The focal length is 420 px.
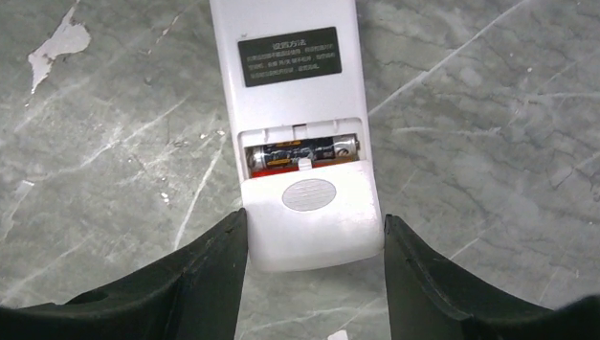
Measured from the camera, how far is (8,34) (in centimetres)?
17.8

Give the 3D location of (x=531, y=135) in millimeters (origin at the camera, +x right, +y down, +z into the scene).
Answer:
(102, -15, 174)

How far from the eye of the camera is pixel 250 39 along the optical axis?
0.507 ft

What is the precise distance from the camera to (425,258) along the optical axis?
0.10 meters

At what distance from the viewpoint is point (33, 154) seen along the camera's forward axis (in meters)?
0.19

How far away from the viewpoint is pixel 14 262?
19.7 centimetres

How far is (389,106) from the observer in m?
0.17

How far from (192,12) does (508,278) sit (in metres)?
0.18

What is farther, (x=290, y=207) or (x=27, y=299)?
(x=27, y=299)

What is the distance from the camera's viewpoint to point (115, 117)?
0.18 metres

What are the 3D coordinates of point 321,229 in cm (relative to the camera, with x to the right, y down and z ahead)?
(0.8, 2.1, 14.9)

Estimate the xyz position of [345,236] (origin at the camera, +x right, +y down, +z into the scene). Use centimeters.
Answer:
(1.7, 2.4, 14.8)

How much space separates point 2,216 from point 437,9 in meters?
0.21

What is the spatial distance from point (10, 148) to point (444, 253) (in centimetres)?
19.6

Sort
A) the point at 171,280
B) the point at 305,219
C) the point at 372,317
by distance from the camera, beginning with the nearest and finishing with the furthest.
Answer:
the point at 171,280
the point at 305,219
the point at 372,317

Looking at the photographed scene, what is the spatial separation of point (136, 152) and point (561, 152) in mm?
186

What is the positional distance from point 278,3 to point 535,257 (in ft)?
0.52

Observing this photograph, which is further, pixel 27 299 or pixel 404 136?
pixel 27 299

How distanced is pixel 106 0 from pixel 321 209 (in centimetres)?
12.1

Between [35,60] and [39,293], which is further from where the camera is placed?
[39,293]

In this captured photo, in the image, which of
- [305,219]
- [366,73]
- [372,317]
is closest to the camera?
[305,219]

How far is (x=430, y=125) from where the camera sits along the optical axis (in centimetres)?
17.6

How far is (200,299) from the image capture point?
0.314ft
